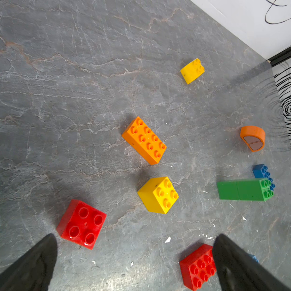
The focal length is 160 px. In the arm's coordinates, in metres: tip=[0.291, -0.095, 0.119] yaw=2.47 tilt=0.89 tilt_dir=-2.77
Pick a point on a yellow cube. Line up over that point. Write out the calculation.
Yellow cube: pixel (158, 194)
Spot straight below the gripper: (97, 223)
Offset right in the image ~ 0.076 m
Offset up in the image ~ 0.023 m
Image right, in the arm's axes = (cos(yaw), sin(yaw)) = (cos(2.47), sin(2.47)) = (-0.783, 0.622)
Image up, in the arm's axes = (-sin(yaw), cos(yaw)) = (-0.622, -0.783)
Move = offset right * image right + offset up * image up = 0.076 * (-0.783, 0.622) + 0.023 * (-0.622, -0.783) = (-0.074, 0.029) m
New position = tip + move = (0.291, -0.095) + (-0.074, 0.029) = (0.217, -0.066) m
Distance to move = sqrt((-0.074)**2 + 0.029**2) = 0.079 m
Already lined up (within 0.02 m)? 0.079 >= 0.02, so no
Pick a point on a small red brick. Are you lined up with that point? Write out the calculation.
Small red brick: pixel (81, 224)
Spot straight below the gripper: (97, 223)
Offset right in the image ~ -0.014 m
Offset up in the image ~ 0.000 m
Image right, in the arm's axes = (cos(yaw), sin(yaw)) = (cos(2.47), sin(2.47)) = (-0.783, 0.622)
Image up, in the arm's axes = (-sin(yaw), cos(yaw)) = (-0.622, -0.783)
Move = offset right * image right + offset up * image up = -0.014 * (-0.783, 0.622) + 0.000 * (-0.622, -0.783) = (0.011, -0.009) m
New position = tip + move = (0.291, -0.095) + (0.011, -0.009) = (0.302, -0.104) m
Distance to move = sqrt(0.011**2 + (-0.009)**2) = 0.014 m
Lined up (within 0.02 m)? 0.014 < 0.02, so yes
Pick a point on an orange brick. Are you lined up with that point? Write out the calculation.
Orange brick: pixel (144, 139)
Spot straight below the gripper: (97, 223)
Offset right in the image ~ 0.069 m
Offset up in the image ~ 0.093 m
Image right, in the arm's axes = (cos(yaw), sin(yaw)) = (cos(2.47), sin(2.47)) = (-0.783, 0.622)
Image up, in the arm's axes = (-sin(yaw), cos(yaw)) = (-0.622, -0.783)
Move = offset right * image right + offset up * image up = 0.069 * (-0.783, 0.622) + 0.093 * (-0.622, -0.783) = (-0.112, -0.030) m
New position = tip + move = (0.291, -0.095) + (-0.112, -0.030) = (0.179, -0.125) m
Distance to move = sqrt((-0.112)**2 + (-0.030)**2) = 0.116 m
Lined up (within 0.02 m)? 0.116 >= 0.02, so no
